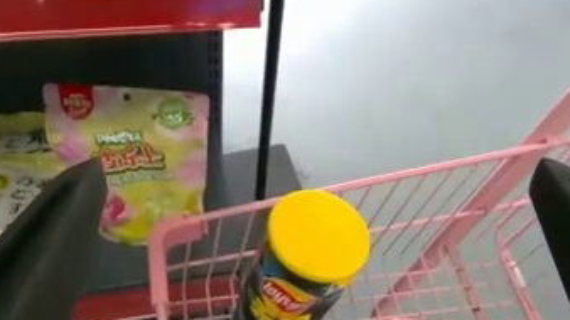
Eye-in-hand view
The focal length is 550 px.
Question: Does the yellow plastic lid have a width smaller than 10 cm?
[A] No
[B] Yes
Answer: B

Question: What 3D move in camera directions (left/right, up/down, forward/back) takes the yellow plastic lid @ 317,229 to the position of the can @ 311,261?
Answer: left by 0.5 cm, then down by 1.9 cm, then back by 1.0 cm

